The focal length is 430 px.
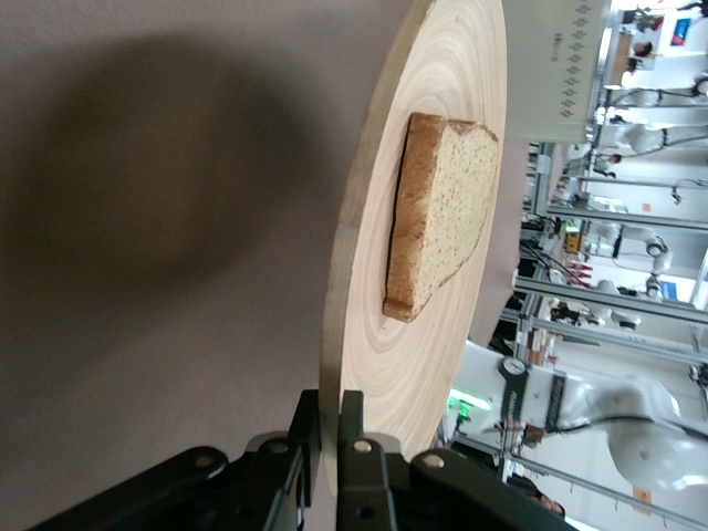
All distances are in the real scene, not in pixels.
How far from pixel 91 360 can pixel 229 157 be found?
0.13m

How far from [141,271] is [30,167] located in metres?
0.07

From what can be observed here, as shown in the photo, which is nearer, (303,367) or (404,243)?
(404,243)

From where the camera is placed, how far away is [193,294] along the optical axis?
0.25m

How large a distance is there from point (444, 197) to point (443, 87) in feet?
0.18

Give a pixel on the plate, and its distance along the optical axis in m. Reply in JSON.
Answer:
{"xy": [443, 321], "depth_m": 0.341}

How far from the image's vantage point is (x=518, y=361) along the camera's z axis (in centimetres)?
84.8

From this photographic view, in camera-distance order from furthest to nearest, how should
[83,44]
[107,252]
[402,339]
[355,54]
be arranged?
[355,54] → [402,339] → [107,252] → [83,44]

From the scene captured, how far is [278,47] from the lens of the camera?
27.5 centimetres

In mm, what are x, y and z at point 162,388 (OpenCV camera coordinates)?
(-112, 68, 245)

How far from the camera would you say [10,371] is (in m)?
0.17

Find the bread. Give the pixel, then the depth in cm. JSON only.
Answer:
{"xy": [443, 211], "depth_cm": 22.5}

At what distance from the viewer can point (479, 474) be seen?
4.17 inches

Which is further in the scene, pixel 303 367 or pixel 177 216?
pixel 303 367

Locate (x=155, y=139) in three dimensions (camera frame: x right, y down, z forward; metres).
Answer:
(-0.100, -0.065, 0.212)

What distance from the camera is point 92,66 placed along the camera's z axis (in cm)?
18.0

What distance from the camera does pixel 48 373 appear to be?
0.19 metres

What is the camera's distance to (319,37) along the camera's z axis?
0.31 m

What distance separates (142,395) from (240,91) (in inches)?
7.22
